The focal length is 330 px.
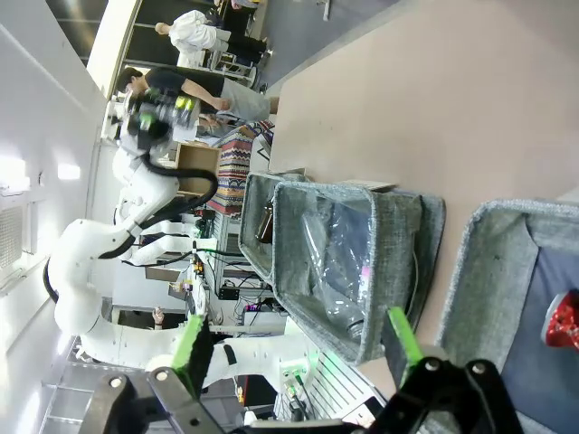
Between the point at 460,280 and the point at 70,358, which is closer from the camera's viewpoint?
the point at 460,280

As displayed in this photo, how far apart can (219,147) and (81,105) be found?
8.456 feet

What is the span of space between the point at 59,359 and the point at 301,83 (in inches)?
178.30

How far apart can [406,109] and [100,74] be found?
525.3 cm

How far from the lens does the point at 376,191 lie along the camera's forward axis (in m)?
0.458

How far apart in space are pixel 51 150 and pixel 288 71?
2.775 meters

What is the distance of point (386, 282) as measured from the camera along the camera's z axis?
1.140 feet

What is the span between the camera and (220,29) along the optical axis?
11.283 feet

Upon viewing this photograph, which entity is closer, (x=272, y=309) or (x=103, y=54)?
(x=272, y=309)

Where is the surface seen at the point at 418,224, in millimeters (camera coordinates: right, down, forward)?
(151, 2, 363)

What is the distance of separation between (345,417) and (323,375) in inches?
8.46

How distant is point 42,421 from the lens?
2.396 meters

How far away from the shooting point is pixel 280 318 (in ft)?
8.425

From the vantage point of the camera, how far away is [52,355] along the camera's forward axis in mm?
3065

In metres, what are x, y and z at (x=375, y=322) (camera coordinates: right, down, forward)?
(0.099, 0.113, 0.351)

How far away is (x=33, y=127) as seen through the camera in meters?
2.237

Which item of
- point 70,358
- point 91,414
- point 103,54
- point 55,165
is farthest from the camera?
point 103,54

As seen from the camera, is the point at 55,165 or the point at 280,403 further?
the point at 55,165

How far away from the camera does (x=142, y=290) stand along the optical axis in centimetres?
427.5

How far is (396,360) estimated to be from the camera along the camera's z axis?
0.368 ft

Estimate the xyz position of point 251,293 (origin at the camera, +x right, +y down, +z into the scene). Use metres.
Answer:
(-0.285, 0.541, 2.448)

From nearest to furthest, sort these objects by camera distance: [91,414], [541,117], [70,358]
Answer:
[91,414]
[541,117]
[70,358]

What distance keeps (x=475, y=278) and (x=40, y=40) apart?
126.49 inches
